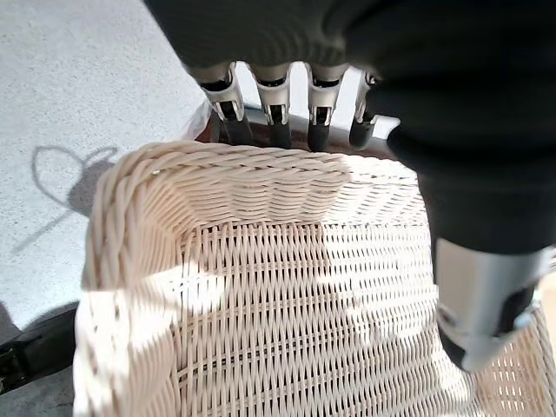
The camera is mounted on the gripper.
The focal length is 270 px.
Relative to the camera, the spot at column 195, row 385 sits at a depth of 0.175 m.
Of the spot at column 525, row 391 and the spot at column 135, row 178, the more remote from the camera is the spot at column 525, row 391.
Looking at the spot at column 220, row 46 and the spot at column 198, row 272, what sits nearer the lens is the spot at column 220, row 46.
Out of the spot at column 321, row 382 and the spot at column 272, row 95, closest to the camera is the spot at column 272, row 95.
